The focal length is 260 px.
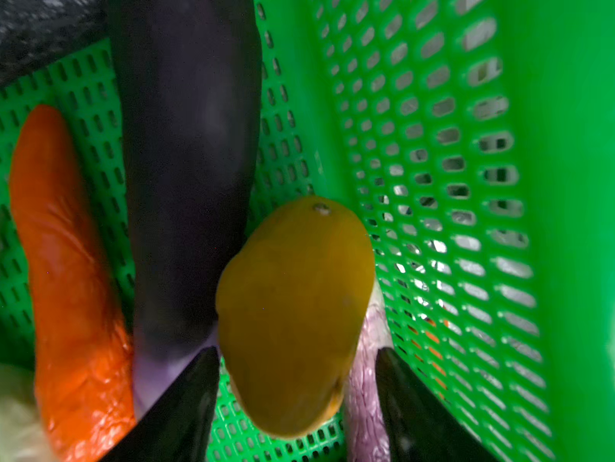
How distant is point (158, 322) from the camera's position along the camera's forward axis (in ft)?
0.31

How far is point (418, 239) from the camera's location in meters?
0.10

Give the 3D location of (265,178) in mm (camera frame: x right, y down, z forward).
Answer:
(-21, -25, 126)

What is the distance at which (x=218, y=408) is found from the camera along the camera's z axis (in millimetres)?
147

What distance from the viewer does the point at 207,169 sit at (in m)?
0.08

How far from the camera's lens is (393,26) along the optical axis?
7.2 centimetres

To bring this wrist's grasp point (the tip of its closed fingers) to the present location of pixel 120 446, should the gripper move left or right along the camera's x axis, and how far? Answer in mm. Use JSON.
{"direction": "left", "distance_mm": 32}

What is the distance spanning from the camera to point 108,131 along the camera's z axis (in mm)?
111

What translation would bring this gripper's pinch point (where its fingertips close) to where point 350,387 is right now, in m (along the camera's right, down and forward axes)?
(0.024, 0.024, 0.032)

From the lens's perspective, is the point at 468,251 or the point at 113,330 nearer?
the point at 468,251

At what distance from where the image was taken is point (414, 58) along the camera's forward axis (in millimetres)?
70

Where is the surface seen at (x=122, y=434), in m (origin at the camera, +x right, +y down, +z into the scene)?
(-0.075, 0.077, 0.107)

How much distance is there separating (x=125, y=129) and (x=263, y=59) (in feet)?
0.22

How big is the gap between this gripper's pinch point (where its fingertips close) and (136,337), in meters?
0.07

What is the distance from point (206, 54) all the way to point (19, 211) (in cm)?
9.0

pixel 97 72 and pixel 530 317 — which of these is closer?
pixel 530 317

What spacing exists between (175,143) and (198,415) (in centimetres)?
7.4

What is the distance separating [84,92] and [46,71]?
0.058 ft

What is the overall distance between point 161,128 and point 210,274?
48mm

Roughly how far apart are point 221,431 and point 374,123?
0.17 m

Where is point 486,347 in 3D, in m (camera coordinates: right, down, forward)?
(0.057, 0.034, 0.086)

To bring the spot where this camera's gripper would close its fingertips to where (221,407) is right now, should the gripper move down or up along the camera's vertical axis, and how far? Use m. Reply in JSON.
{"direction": "down", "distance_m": 0.047}

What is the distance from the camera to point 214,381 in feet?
0.27

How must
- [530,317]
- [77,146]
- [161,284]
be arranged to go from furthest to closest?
1. [77,146]
2. [161,284]
3. [530,317]

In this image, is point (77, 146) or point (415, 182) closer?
point (415, 182)

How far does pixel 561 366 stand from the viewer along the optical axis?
6.5 centimetres

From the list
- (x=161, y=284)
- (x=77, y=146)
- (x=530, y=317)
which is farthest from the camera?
(x=77, y=146)
